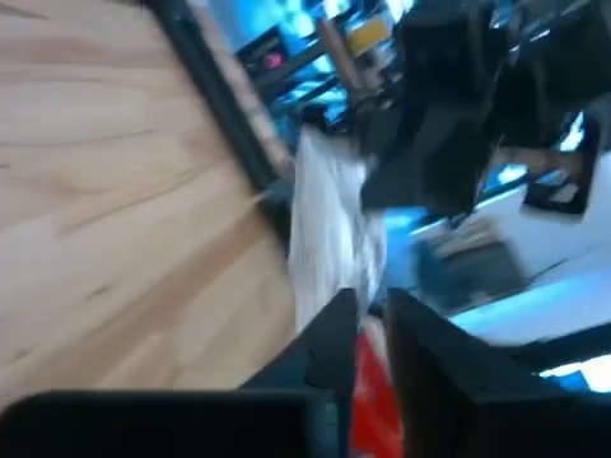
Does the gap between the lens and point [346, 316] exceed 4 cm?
Yep
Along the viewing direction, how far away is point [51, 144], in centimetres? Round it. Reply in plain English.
The depth is 37 cm.
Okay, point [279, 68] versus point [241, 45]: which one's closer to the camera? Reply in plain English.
Point [279, 68], it seems.
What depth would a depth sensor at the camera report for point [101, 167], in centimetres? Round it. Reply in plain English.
Depth: 41 cm.
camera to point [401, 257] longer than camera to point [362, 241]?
Yep
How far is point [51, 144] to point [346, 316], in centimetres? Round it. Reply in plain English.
It's about 38 cm.
